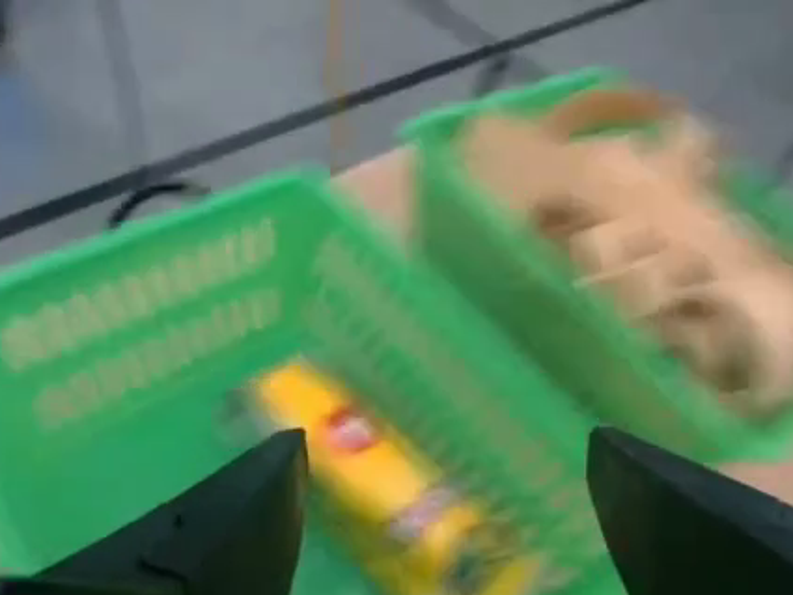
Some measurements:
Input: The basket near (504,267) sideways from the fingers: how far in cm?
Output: right: 2.5 centimeters
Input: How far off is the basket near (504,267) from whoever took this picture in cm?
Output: 19.4 centimeters
